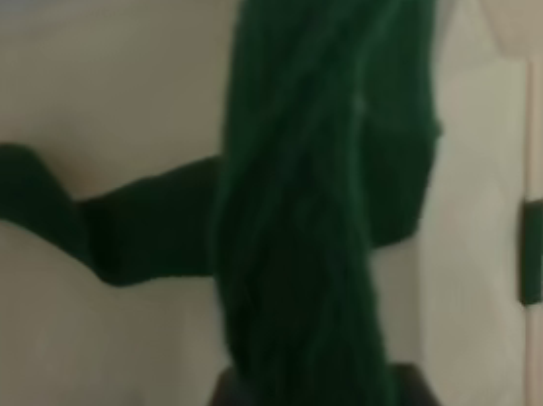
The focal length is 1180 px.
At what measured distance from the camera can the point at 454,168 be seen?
43.8cm

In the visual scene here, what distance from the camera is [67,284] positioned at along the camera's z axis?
16.94 inches

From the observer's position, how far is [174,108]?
1.416ft

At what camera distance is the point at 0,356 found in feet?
1.411

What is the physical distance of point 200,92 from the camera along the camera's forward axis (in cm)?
43.1

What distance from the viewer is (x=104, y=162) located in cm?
43.3

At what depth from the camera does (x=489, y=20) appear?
1.486 feet

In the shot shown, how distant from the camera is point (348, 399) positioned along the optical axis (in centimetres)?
9.3
